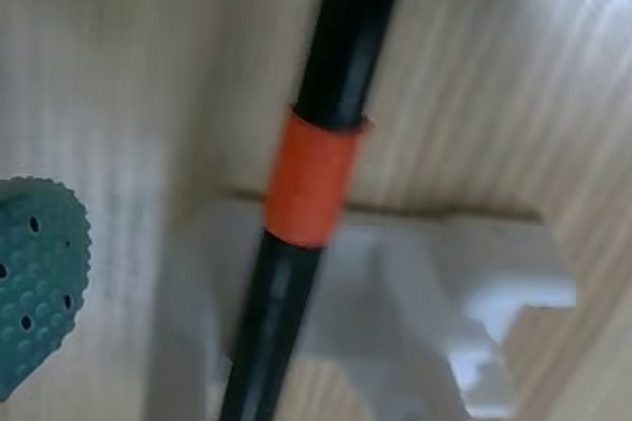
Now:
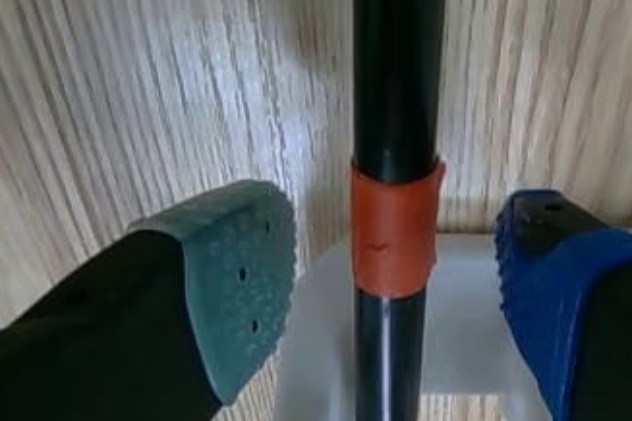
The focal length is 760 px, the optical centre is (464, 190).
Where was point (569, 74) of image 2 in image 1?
[457, 70]
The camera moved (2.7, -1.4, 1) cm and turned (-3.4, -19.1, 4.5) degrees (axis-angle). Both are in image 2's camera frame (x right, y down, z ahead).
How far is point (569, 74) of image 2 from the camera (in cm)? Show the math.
In image 1: (457, 70)
Lens distortion: small
With the camera's turn undone = (457, 70) rotated by (3.4, 19.1, -4.5) degrees = (708, 6)
Disparity in x = 708 - 569 = 139 px
Pixels from centre = 708 - 464 = 244 px
Depth = (focal length × move right - pixels from centre × move ahead) / disparity = (760 × 2.7 - 244 × 1) / 139 = (2052 - 244) / 139 = 1808 / 139 = 13.0 cm
